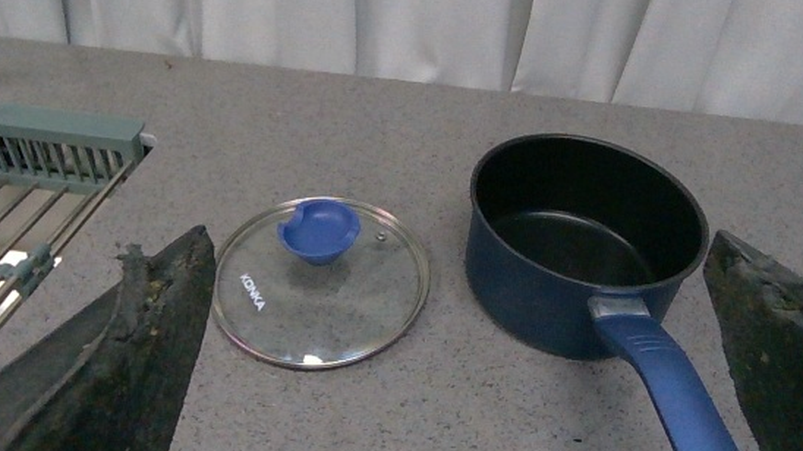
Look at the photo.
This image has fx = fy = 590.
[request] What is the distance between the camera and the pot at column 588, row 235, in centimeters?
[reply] Around 51.0 cm.
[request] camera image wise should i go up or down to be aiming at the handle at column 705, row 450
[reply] The gripper should go down.
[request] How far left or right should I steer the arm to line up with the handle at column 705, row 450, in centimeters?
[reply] Estimate: 12.3 cm to the right.
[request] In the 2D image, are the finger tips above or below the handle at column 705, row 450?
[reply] In the 2D image, the finger tips are above the handle at column 705, row 450.
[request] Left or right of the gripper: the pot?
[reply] Should be right.
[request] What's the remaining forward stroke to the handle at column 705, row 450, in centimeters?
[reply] 7.2 cm.
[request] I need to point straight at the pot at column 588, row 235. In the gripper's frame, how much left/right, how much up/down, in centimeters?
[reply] You'd move 15.4 cm to the right and 26.0 cm down.
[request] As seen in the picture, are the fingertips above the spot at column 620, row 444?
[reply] Yes.
